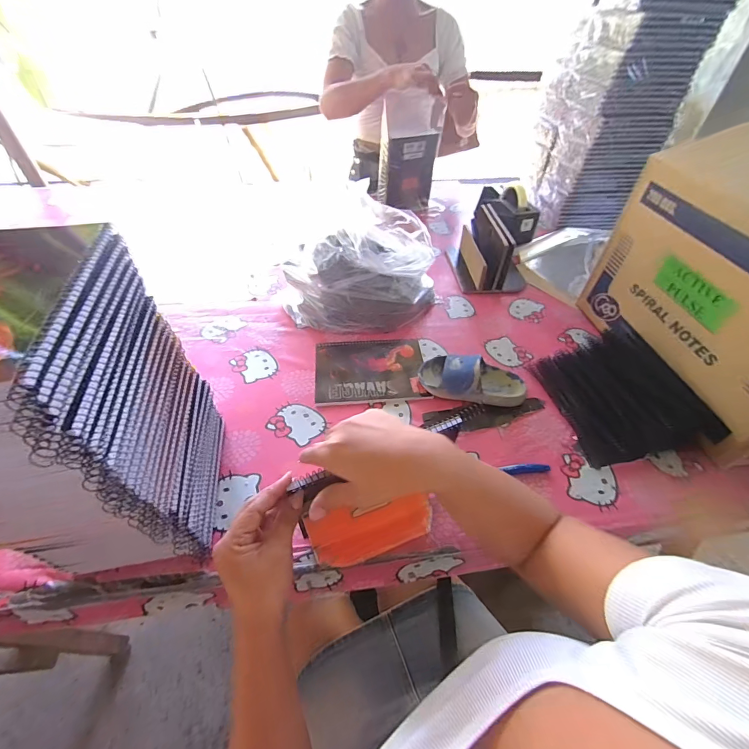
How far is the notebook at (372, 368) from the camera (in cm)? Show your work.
Opposite edges: (314, 366), (424, 361)
Real span across the view: about 19.9 cm
Span in the image = sqrt((424 - 314)^2 + (366 - 361)^2) = 110 px
Focal length: about 370 px
Depth = focal length * real span / span in the image = 370 * 19.9 / 110 = 66.9 cm
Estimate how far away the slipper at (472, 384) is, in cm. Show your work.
Opposite edges: (418, 372), (526, 387)
Real span across the view: about 18.3 cm
Span in the image = sqrt((526 - 418)^2 + (387 - 372)^2) = 109 px
Depth = focal length * real span / span in the image = 370 * 18.3 / 109 = 62.1 cm
